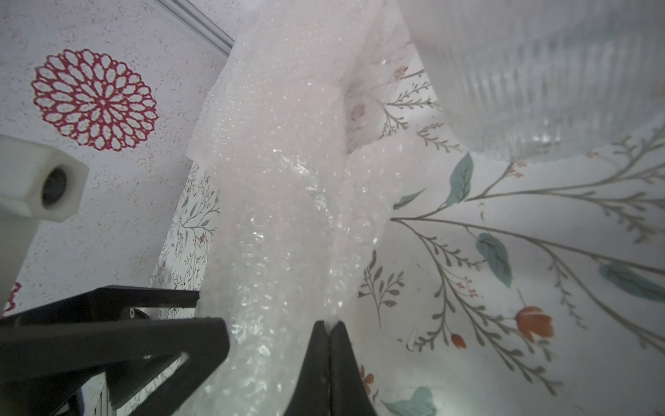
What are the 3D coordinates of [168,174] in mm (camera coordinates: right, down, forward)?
(-377, -65, 542)

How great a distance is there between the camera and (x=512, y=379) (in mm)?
94

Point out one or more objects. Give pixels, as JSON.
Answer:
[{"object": "bubble wrap", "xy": [287, 216]}]

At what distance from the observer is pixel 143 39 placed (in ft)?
1.590

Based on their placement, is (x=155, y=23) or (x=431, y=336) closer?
(x=431, y=336)

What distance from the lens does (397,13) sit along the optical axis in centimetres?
19.6

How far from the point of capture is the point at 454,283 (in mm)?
116

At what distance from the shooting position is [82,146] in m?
0.442

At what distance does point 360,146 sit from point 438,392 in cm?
14.7

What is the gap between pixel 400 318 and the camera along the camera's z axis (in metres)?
0.129

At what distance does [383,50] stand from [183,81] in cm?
54.1

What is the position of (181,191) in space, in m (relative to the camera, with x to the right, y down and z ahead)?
(-0.360, -0.030, 0.564)

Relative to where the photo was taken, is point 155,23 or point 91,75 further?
point 155,23

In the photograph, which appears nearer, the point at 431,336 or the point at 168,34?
the point at 431,336

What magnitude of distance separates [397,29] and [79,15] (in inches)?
23.29

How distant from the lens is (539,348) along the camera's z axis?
0.091m

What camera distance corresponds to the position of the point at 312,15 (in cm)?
29.8

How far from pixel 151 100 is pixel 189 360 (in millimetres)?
597
